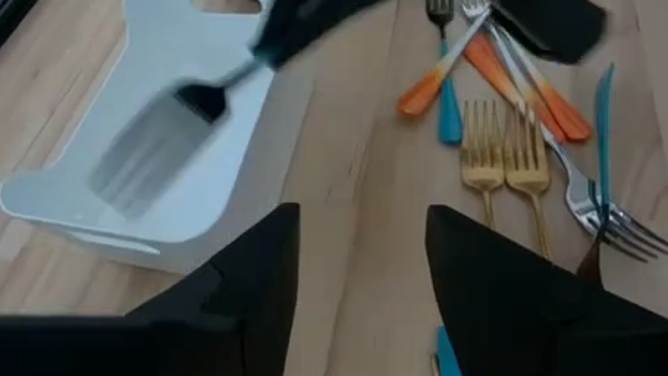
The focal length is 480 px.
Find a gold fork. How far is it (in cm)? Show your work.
Position in the image: (482, 153)
Edges: (461, 164), (502, 164)
Size in the image = 502 - 461 = 41 px
Actual size: about 2.6 cm
Depth = focal length * actual size / size in the image = 480 * 2.6 / 41 = 30.4 cm
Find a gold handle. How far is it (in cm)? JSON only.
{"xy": [535, 197], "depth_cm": 28.9}
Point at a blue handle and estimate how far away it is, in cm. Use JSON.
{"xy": [449, 116], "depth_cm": 33.2}
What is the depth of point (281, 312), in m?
0.083
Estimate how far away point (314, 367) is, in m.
0.258
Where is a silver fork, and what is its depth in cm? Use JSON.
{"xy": [633, 240], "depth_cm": 26.9}
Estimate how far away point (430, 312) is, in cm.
26.5
